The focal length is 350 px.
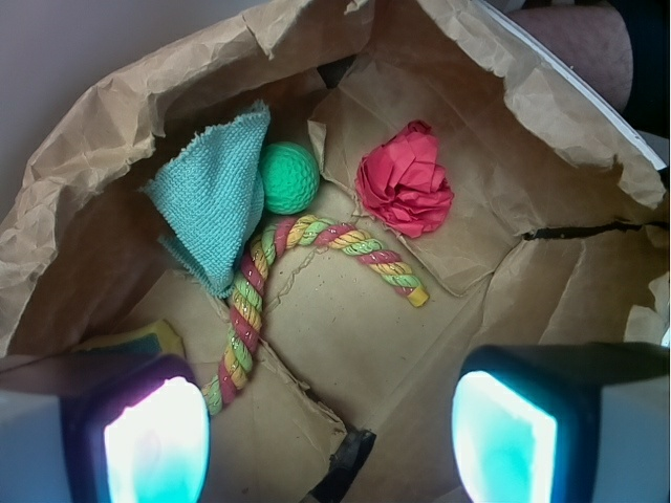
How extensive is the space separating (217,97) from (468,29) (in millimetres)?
105

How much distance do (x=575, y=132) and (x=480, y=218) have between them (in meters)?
0.11

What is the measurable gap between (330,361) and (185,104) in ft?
0.52

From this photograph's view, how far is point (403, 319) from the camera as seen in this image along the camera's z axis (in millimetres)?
213

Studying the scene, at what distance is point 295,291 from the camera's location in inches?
8.50

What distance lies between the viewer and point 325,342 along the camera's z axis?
0.21 meters

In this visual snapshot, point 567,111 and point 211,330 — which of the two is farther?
point 211,330

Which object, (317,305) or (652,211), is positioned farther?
(317,305)

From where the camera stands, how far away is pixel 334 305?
21.5 cm

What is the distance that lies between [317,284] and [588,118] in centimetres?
15.6

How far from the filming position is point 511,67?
0.10 m

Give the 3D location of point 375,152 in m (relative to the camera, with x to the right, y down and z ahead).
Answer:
(0.029, -0.053, 0.177)

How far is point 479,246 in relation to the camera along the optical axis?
0.21 meters

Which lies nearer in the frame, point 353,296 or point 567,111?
point 567,111

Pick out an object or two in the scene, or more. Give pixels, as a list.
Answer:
- red-yellow-green twisted rope (251, 299)
- green ball (289, 176)
- teal cloth (214, 200)
- red paper (407, 183)
- brown paper bag (503, 157)

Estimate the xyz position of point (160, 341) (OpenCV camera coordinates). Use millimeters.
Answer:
(-92, 50, 199)

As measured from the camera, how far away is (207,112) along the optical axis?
6.12 inches

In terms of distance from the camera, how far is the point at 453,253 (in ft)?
0.68
